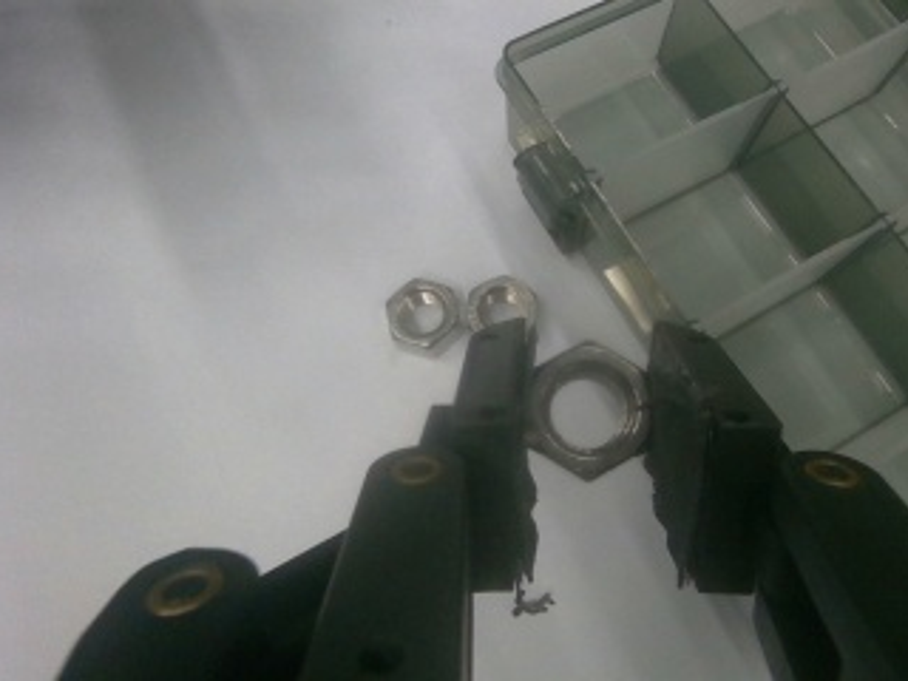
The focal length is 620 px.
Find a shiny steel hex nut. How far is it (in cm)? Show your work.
Location: (421, 293)
Endpoints: (387, 314), (458, 314)
Apparent size = 458 − 387 = 71 px
Physical size ≈ 2.1 cm
Distance from the camera = focal length × physical size ÷ apparent size = 620 × 2.1 ÷ 71 = 18.3 cm
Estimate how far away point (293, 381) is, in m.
0.188
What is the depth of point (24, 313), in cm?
19.2
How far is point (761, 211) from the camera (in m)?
0.207
